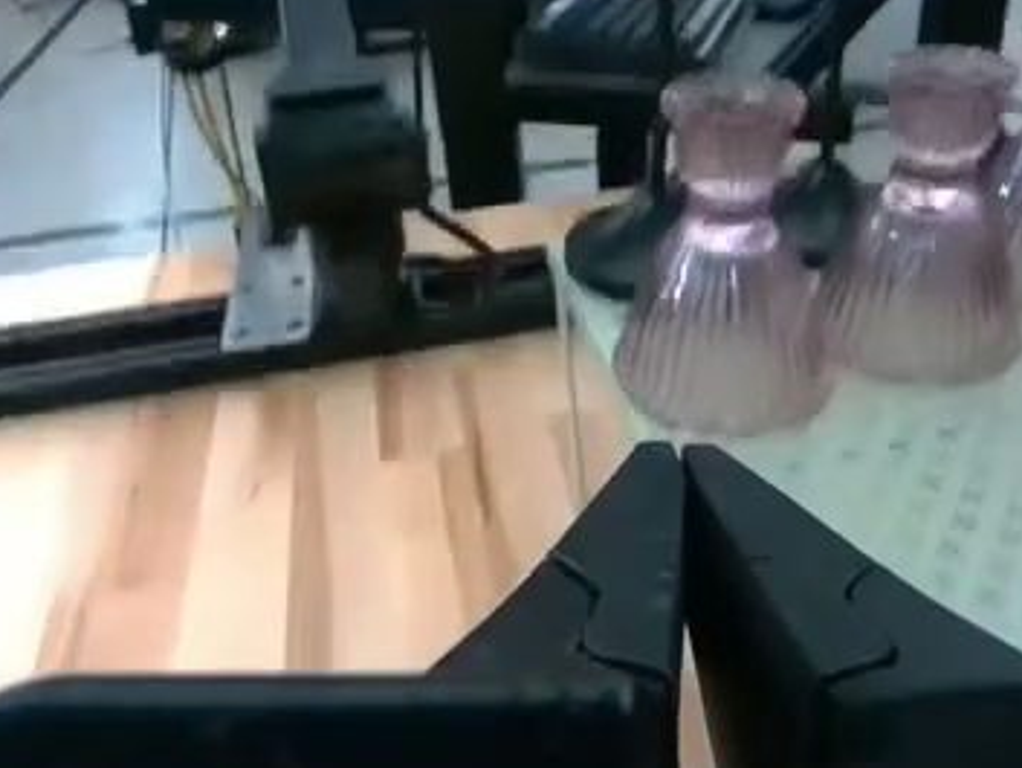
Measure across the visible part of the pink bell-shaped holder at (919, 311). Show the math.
Real span ≈ 9.8 cm
Edges: (914, 53), (922, 381)
Span in pixels = √((922 − 914)² + (381 − 53)²) = 328 px
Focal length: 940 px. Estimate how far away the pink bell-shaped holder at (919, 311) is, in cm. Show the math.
Distance from the camera = focal length × real span / span in pixels = 940 × 9.8 / 328 = 28.1 cm
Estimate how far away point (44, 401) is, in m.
0.52
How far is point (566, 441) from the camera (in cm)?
48.2
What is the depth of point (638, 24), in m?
0.78
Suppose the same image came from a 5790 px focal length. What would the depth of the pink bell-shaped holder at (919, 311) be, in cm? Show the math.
Distance from the camera = focal length × real span / span in pixels = 5790 × 9.8 / 328 = 173.0 cm
